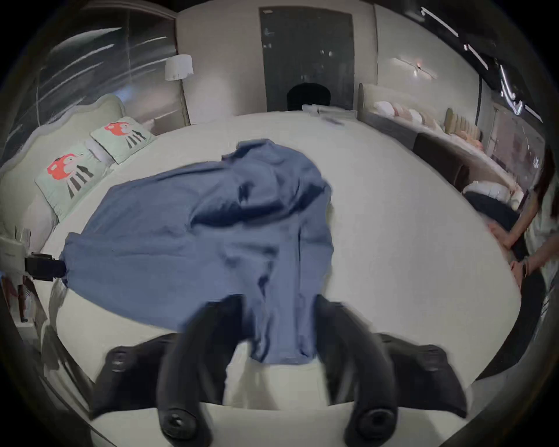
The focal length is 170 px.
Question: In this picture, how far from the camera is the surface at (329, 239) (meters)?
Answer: Roughly 0.176 meters.

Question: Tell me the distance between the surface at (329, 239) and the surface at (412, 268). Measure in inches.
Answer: roughly 4.5 inches

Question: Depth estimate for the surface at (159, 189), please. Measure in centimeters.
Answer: It's roughly 29.4 centimeters from the lens.

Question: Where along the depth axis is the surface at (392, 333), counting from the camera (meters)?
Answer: 0.110 meters or so.

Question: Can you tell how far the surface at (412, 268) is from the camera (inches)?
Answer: It's 6.1 inches away.

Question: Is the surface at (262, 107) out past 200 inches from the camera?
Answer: no

